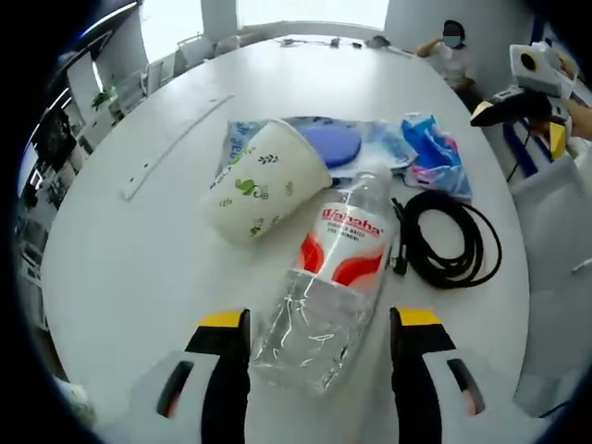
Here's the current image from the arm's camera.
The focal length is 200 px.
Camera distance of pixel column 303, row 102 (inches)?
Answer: 11.3 inches
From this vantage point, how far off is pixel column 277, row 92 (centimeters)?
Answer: 31.2 centimeters
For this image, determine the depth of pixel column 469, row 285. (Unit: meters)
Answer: 0.143 meters
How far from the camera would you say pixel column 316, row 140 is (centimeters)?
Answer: 21.2 centimeters
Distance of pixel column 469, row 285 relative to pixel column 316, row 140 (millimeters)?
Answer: 229 millimeters
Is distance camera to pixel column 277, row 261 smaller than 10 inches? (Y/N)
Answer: Y
